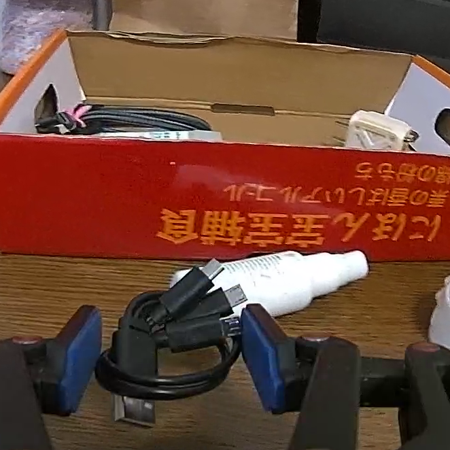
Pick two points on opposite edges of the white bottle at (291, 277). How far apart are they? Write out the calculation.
Actual size: about 2.7 cm
Endpoints: (287, 251), (296, 310)
Size in the image = sqrt((296 - 287)^2 + (310 - 251)^2) = 60 px
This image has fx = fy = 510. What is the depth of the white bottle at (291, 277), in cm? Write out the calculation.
Depth = focal length * actual size / size in the image = 510 * 2.7 / 60 = 22.9 cm
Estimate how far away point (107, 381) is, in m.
0.139
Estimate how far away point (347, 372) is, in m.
0.086
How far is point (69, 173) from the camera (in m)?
0.231
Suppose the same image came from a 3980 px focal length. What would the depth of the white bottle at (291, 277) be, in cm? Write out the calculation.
Depth = focal length * actual size / size in the image = 3980 * 2.7 / 60 = 179.1 cm
